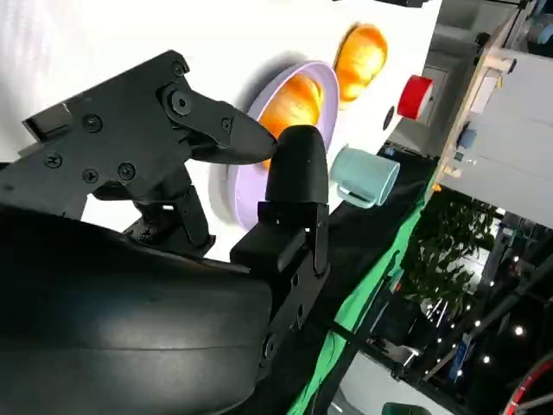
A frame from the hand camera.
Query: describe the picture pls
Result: A black gripper reaches over a white surface with two bread rolls, one of them on a light purple plate, next to a pale green mug and a red object.
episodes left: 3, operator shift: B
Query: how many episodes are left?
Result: There are 3 episodes left.
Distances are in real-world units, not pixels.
Query: Determine the distance from point (477,164) to point (510,101).
Result: About 45.0 cm apart.
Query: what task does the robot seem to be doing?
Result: handling bread at a plate
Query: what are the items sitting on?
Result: a white tabletop
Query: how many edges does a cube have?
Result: A cube has 12 edges.
